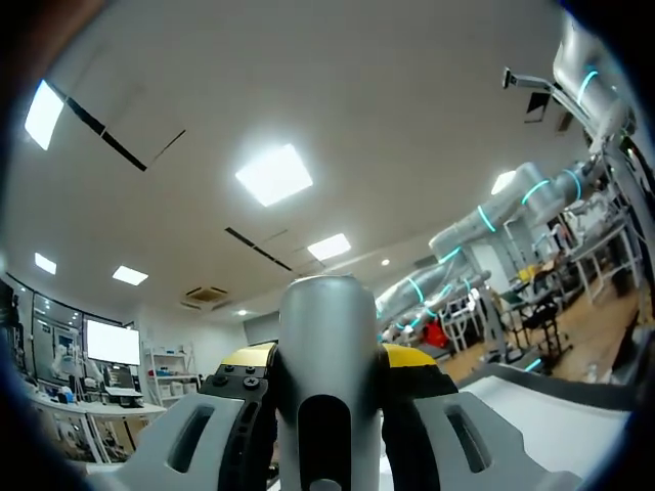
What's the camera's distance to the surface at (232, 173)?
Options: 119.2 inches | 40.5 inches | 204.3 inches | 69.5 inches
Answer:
69.5 inches
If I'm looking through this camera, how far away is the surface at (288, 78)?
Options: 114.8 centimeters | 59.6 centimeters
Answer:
114.8 centimeters
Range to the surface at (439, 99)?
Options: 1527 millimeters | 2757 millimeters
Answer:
1527 millimeters
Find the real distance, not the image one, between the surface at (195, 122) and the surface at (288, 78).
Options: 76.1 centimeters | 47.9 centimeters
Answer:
76.1 centimeters
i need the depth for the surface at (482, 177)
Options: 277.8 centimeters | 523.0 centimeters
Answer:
277.8 centimeters
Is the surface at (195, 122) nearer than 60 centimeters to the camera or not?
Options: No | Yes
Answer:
No
